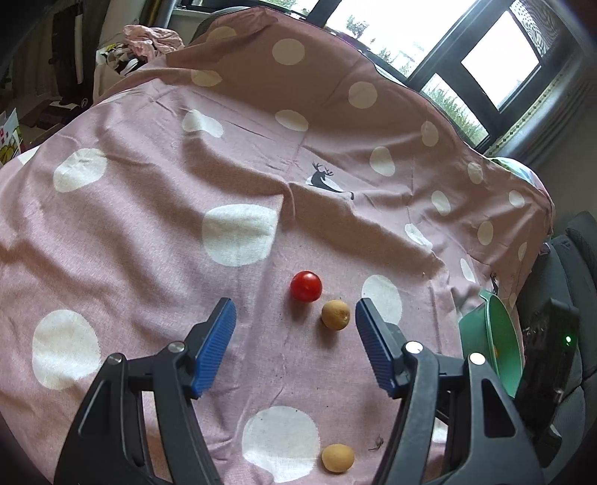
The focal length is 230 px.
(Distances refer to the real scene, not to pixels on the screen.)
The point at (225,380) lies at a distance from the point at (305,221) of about 18.3 cm.
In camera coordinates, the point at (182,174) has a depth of 20.6 cm.
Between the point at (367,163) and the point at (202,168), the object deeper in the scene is the point at (367,163).
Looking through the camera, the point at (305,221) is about 25.4 cm away.
